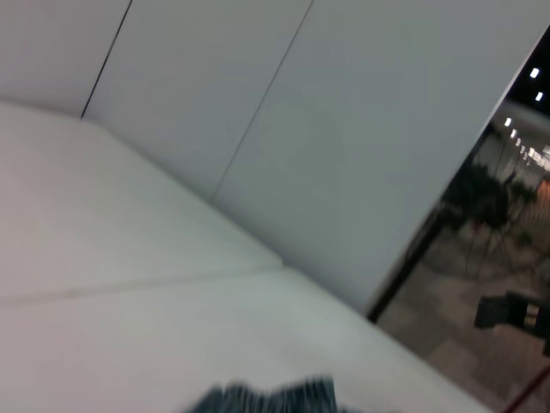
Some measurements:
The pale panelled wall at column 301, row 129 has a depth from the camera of 0.983 meters.
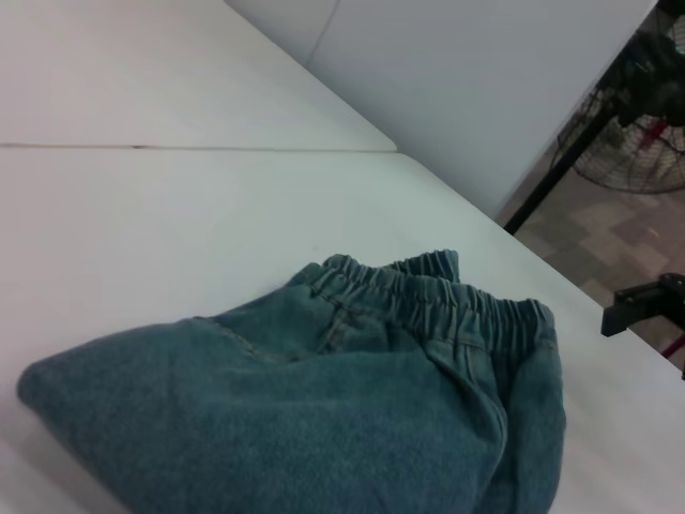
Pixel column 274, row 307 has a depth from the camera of 0.409 meters.
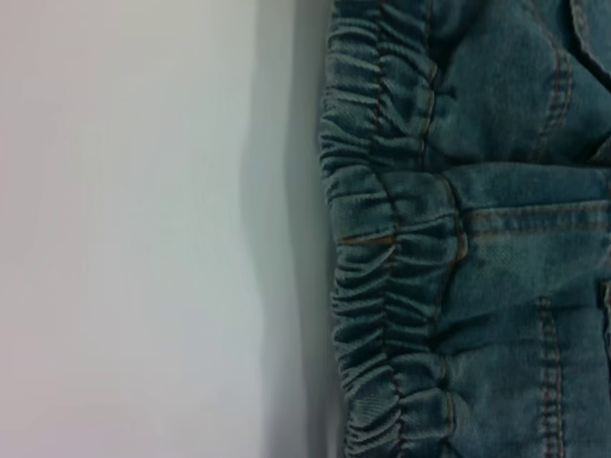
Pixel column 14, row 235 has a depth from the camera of 0.149 meters.
